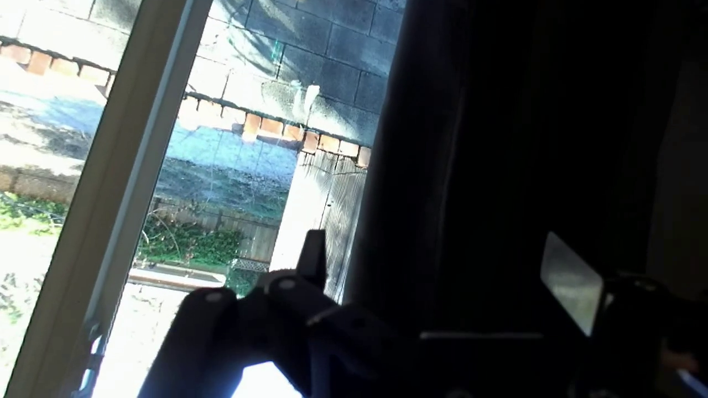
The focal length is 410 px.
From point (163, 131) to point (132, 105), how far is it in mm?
48

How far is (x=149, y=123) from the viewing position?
1.263 ft

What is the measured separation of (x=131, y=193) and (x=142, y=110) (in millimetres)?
80

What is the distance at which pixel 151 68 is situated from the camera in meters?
0.382

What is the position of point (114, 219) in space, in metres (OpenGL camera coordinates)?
(-0.211, -0.017, -0.353)

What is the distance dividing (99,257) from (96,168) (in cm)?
7.8

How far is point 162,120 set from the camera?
1.364 feet

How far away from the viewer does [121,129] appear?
36.6 centimetres

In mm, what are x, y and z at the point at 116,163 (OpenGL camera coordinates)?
(-213, 33, -360)

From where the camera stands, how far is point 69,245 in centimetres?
34.0

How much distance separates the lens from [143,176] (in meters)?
0.401

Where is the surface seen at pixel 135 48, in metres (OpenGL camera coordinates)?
(-0.208, 0.143, -0.381)

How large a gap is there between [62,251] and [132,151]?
10.1cm

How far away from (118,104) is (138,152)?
0.046m

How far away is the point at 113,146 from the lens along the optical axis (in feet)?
1.187

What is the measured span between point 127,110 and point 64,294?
0.166 meters

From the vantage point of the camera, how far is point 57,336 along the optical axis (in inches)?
12.88

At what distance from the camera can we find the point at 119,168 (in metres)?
0.361
